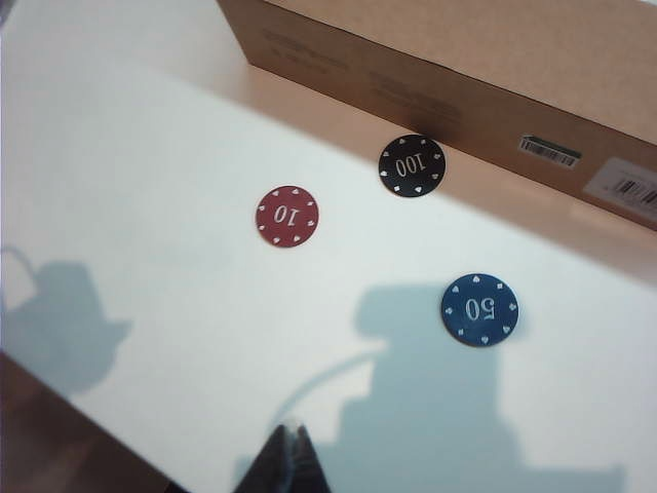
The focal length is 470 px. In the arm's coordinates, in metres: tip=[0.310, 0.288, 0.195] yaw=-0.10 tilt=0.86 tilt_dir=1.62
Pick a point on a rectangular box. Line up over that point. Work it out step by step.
Rectangular box: at (492, 81)
Where the gripper would land: (370, 404)
Offset right in the image: about 0.062 m
Offset up in the image: about 0.138 m
Image right, in the arm's axes = (cos(yaw), sin(yaw)) = (cos(-0.10), sin(-0.10)) = (0.995, -0.100)
Image up, in the arm's axes = (-sin(yaw), cos(yaw)) = (0.100, 0.995)
Move = offset right * image right + offset up * image up = 0.062 * (0.995, -0.100) + 0.138 * (0.100, 0.995) = (0.075, 0.131) m
New position = tip + move = (0.310, 0.288) + (0.075, 0.131) = (0.385, 0.419) m
Length of the move = sqrt(0.075^2 + 0.131^2) = 0.151 m
Lined up already (within 0.02 m)? 0.151 >= 0.02, so no
